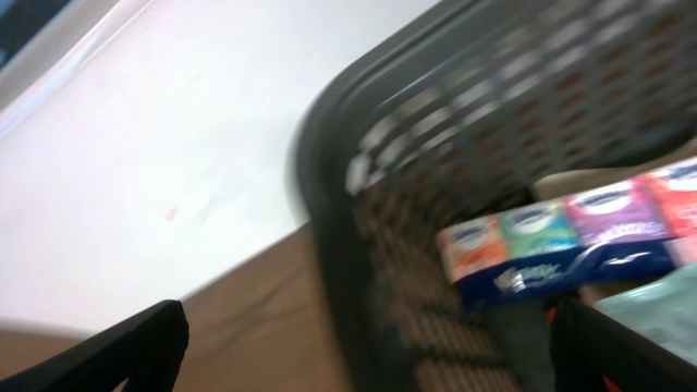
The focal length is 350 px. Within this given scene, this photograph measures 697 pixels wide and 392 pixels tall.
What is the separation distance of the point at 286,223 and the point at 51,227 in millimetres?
304

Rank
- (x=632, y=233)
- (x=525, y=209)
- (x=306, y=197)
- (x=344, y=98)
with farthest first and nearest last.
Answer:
1. (x=525, y=209)
2. (x=632, y=233)
3. (x=344, y=98)
4. (x=306, y=197)

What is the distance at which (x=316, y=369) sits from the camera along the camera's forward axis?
1.488 ft

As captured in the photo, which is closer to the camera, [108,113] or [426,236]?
[426,236]

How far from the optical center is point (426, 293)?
247 millimetres

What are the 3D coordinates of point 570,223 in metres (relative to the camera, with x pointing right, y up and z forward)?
(0.172, -0.021, 0.277)

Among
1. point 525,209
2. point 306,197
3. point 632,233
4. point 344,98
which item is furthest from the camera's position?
point 525,209

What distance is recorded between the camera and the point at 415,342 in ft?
0.63

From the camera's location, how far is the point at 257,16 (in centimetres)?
33.0

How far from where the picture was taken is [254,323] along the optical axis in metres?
0.54

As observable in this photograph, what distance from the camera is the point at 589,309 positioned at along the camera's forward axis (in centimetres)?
7.7

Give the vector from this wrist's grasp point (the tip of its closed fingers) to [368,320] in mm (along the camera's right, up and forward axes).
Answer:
(9, -26, 75)

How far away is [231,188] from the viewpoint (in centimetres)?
47.7

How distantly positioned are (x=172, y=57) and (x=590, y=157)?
42.2 centimetres

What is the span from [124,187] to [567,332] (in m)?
0.48

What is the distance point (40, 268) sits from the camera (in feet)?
1.62

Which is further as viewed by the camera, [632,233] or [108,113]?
[108,113]

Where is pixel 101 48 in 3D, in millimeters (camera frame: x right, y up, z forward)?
(-227, 135, 318)

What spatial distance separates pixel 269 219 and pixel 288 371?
216 millimetres

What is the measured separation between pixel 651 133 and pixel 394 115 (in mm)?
268

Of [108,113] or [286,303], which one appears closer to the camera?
[108,113]

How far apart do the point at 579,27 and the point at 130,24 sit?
1.207ft

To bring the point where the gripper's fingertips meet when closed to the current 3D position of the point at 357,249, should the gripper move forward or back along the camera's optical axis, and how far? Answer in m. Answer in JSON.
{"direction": "forward", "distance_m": 0.107}

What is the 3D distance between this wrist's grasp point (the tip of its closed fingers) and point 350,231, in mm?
112

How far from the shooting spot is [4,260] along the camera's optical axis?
0.47 meters

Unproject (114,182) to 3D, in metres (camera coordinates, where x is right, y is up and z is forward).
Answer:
(-0.284, 0.017, 0.422)

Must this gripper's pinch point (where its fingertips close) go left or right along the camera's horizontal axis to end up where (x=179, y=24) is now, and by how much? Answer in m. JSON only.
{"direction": "left", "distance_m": 0.156}
